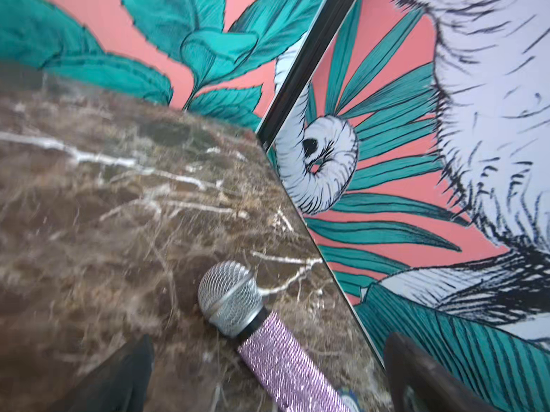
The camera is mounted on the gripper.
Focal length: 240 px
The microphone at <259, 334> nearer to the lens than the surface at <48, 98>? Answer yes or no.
Yes.
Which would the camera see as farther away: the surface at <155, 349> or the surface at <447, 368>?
surface at <447, 368>
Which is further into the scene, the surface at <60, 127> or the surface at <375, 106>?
surface at <375, 106>
